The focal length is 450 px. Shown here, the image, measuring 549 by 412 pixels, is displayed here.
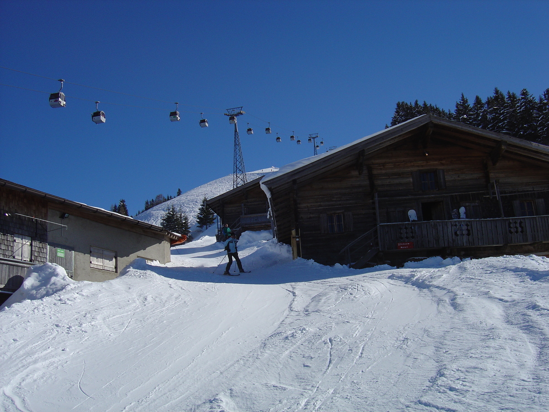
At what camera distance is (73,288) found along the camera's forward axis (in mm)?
11219

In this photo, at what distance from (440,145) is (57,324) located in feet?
56.9

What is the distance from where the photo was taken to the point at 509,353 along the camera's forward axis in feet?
18.7

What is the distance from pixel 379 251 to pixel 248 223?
1846 cm

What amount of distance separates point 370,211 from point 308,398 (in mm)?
15115

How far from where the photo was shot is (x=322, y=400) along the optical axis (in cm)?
520

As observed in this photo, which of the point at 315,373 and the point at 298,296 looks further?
the point at 298,296

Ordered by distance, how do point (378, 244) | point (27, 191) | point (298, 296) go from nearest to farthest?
point (298, 296) → point (27, 191) → point (378, 244)

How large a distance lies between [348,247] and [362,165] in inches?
150

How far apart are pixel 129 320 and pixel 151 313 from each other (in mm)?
633

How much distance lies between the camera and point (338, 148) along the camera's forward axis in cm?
1977

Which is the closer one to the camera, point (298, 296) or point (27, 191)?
point (298, 296)

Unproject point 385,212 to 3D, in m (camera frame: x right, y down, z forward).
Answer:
(4.94, 0.27, 19.86)

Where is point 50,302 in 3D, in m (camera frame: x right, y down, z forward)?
(-5.09, 2.19, 10.12)

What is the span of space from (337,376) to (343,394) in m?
0.54

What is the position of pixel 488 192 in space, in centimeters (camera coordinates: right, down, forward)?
(956, -58, 1989)

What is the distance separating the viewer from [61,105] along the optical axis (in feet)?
45.8

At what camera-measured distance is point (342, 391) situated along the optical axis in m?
5.39

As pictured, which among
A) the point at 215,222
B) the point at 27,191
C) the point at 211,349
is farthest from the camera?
the point at 215,222

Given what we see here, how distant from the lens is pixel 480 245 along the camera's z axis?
1789cm

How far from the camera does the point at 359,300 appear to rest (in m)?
9.93

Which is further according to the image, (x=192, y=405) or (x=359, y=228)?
(x=359, y=228)

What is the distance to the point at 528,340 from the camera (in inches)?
238
